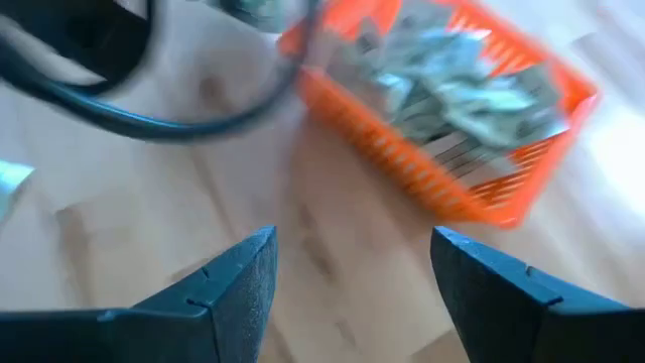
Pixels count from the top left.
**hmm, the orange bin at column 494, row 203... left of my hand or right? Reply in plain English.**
To center on the orange bin, the arm must translate right.

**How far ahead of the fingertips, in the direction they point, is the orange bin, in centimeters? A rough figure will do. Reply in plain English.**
In the pointing direction, the distance still to close between the jaws and the orange bin is 6 centimeters.

